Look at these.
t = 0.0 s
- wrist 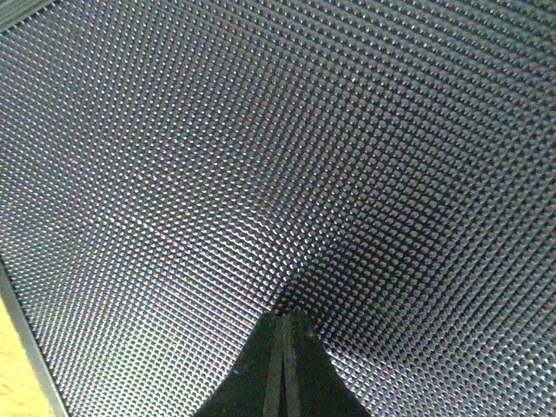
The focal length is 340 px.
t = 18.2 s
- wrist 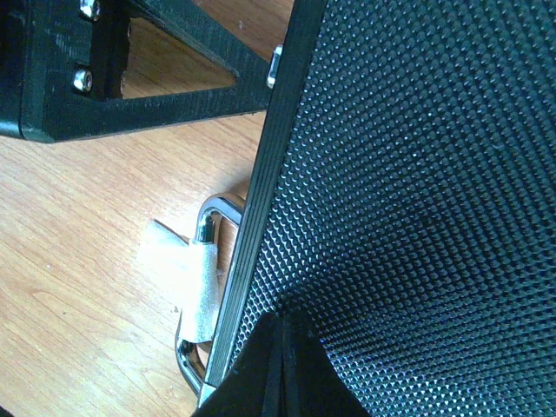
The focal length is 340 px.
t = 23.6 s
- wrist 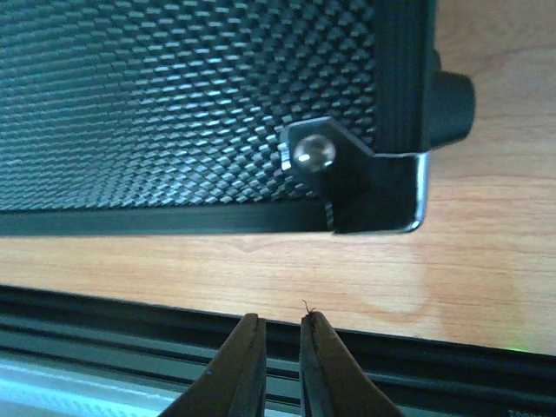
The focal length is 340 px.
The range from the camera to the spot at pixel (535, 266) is 13cm.
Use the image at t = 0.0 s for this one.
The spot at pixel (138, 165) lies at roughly 11cm from the camera.
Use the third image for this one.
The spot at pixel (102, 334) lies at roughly 22cm from the camera.
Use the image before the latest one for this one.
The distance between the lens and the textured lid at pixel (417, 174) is 9cm.
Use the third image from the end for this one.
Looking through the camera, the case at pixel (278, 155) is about 9cm away.
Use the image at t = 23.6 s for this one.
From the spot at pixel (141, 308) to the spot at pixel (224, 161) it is 16cm.
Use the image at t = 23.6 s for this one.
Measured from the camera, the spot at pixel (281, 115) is 6cm away.
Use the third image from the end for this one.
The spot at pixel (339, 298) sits 10cm from the camera.
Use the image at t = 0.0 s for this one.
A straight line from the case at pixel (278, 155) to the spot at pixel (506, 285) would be 7cm long.
